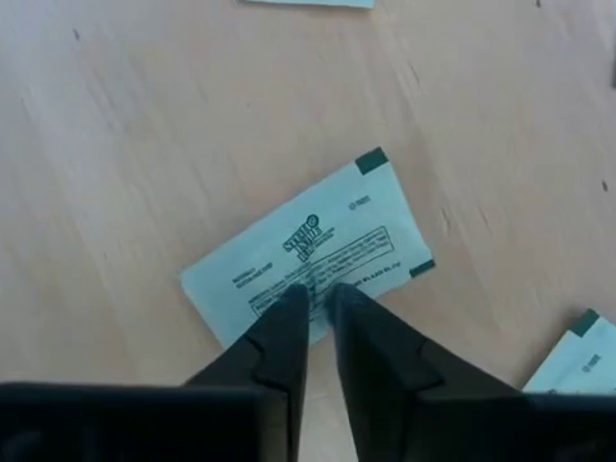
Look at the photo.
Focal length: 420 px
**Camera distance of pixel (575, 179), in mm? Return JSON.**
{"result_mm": 91}

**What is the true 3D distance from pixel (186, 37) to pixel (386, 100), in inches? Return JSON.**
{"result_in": 1.7}

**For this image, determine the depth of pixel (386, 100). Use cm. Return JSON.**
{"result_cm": 8.8}

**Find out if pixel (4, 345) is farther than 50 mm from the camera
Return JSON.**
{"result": true}

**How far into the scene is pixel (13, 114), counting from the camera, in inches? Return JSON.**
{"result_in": 3.4}

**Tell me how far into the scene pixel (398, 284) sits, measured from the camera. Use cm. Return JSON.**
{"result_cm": 9.3}

